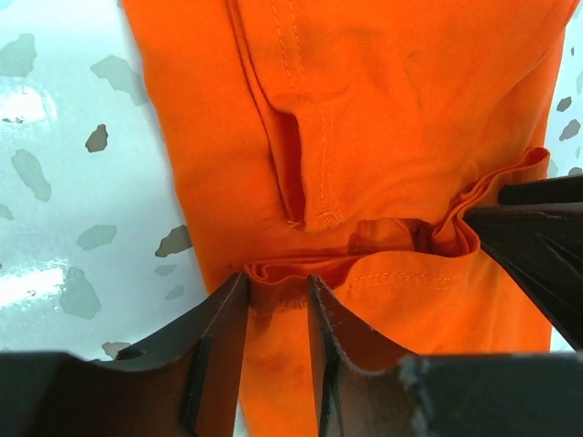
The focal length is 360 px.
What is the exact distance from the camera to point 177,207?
0.142m

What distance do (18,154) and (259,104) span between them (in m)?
0.082

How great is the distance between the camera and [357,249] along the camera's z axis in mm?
171

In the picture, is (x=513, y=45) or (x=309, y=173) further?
(x=513, y=45)

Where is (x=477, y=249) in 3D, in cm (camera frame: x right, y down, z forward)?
(8.8, 1.5, 16.8)

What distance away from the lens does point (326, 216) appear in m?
0.146

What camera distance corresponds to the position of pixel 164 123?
12.7 cm

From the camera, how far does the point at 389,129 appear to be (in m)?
0.159

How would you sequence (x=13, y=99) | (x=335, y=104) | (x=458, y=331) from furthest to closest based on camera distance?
(x=458, y=331) > (x=335, y=104) > (x=13, y=99)

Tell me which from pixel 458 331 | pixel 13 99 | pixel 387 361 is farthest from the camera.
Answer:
pixel 458 331

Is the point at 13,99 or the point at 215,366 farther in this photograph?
the point at 13,99

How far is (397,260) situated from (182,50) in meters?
0.124

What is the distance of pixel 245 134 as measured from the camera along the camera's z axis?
137mm

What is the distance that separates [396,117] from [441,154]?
0.102 feet

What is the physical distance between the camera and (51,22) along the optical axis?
0.365ft

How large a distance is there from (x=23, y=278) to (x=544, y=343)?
0.293 metres

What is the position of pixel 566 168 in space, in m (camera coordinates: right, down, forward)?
(0.188, -0.034, 0.239)

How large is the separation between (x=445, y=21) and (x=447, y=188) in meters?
0.075

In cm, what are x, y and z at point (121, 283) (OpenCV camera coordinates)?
(-6.7, 2.6, 14.1)

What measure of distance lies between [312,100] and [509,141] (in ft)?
0.393

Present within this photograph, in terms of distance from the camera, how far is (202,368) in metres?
0.069

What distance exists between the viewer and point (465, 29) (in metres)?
0.161

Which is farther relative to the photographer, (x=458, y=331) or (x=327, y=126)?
(x=458, y=331)
